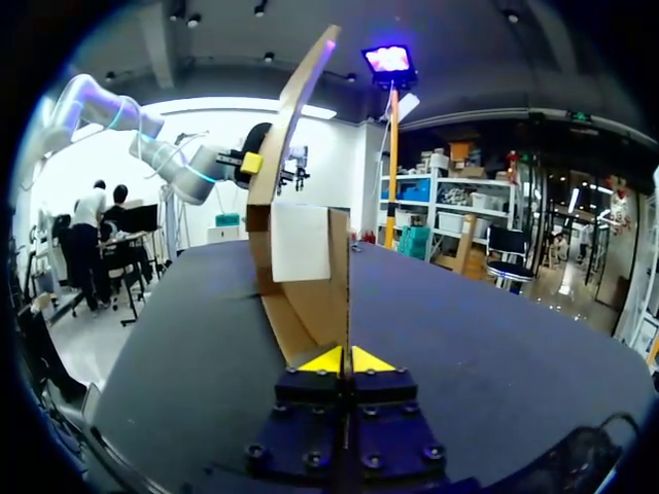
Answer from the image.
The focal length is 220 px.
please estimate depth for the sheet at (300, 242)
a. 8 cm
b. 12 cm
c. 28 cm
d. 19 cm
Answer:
b
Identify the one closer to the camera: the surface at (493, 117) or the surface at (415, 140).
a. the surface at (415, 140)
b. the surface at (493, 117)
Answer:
b
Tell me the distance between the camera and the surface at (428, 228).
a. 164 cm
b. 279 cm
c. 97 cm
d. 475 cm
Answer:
b
